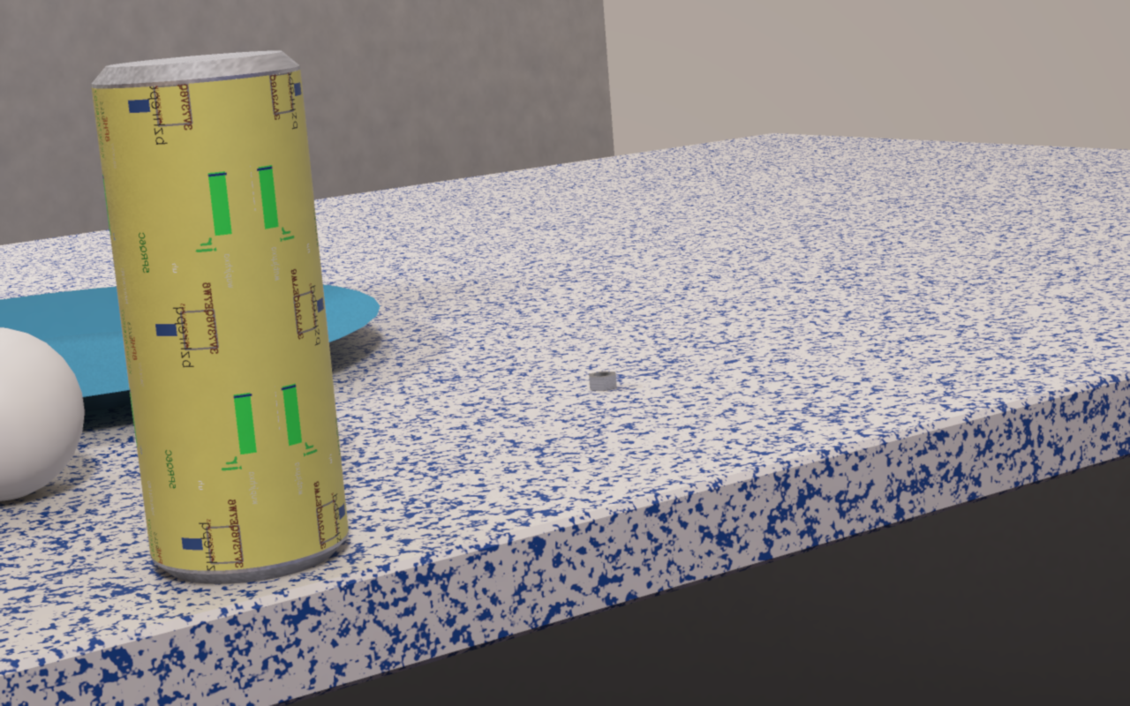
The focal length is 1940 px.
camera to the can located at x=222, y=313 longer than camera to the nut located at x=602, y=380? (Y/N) N.
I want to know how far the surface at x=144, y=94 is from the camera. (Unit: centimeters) 47.5 cm.
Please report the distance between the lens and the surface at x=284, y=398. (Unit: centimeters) 49.5 cm.
